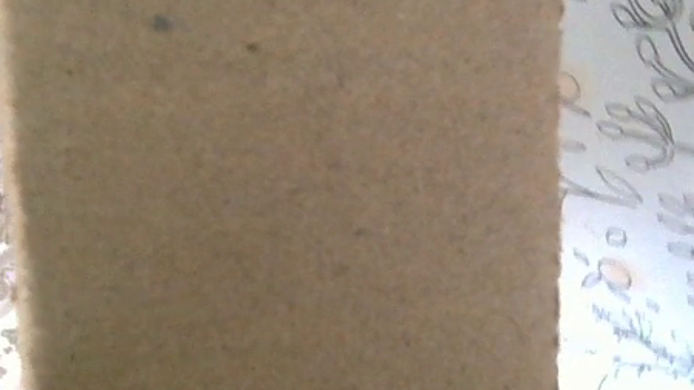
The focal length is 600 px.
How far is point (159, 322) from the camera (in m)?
0.043
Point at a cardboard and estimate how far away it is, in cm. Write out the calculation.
Position in the image: (278, 76)
Edge pixels: (14, 218), (557, 218)
Apparent size = 557 - 14 = 543 px
True size ≈ 4.1 cm
Depth = focal length · true size / apparent size = 600 · 4.1 / 543 = 4.5 cm
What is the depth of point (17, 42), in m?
0.040
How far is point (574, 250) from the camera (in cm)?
16.1
